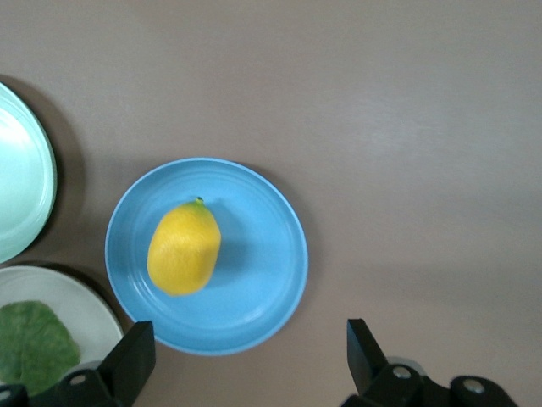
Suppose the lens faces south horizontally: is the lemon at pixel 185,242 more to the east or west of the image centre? east
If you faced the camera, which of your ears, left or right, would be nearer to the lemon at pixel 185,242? right
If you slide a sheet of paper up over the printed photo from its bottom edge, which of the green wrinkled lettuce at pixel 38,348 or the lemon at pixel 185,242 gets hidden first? the green wrinkled lettuce
